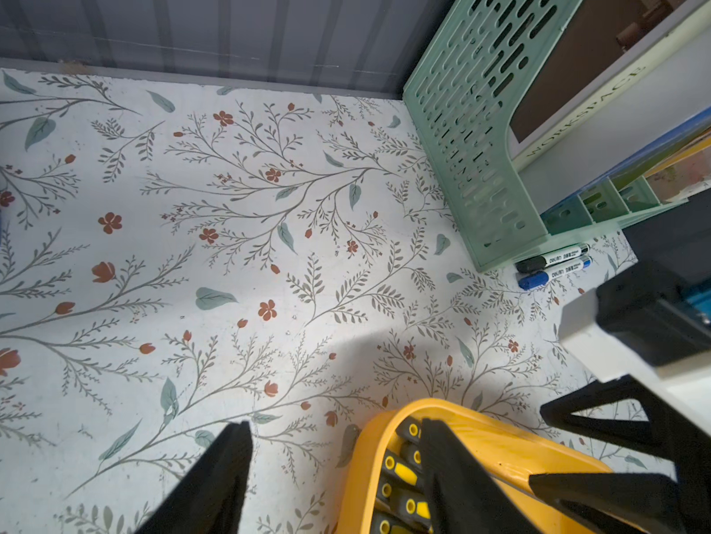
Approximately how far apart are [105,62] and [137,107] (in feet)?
0.244

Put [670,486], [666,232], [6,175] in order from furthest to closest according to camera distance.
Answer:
[666,232] → [6,175] → [670,486]

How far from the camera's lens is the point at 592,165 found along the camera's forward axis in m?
0.287

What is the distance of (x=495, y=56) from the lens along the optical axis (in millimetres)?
304

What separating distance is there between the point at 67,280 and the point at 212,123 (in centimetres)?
18.1

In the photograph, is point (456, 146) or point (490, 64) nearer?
point (490, 64)

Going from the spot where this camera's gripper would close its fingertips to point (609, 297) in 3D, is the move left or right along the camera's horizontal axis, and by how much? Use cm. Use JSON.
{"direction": "right", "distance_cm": 13.1}

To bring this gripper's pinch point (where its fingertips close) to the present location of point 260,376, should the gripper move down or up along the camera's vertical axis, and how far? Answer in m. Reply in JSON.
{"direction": "down", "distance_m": 0.031}

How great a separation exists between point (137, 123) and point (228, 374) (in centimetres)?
22.6

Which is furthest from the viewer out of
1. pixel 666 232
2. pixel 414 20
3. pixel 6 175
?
pixel 666 232

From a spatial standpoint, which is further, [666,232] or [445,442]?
[666,232]

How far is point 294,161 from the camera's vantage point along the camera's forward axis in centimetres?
31.3

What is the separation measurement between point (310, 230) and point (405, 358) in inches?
5.80

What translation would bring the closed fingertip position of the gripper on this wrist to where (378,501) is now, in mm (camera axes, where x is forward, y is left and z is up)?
(110, -23, -98)

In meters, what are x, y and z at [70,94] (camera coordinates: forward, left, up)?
(0.239, 0.249, 0.141)

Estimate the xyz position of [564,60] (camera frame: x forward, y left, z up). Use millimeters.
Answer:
(259, -169, 158)

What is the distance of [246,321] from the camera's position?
0.789 feet

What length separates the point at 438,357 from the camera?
0.304 meters

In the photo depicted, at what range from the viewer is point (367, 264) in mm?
307

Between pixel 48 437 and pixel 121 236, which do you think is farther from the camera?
pixel 121 236

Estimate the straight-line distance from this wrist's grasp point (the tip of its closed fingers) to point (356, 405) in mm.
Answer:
171

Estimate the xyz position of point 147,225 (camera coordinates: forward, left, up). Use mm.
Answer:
(232, 172, 32)

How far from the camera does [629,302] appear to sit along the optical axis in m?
0.143

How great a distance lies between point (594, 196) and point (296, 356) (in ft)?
1.309

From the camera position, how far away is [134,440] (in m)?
0.186

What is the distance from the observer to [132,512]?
0.174m
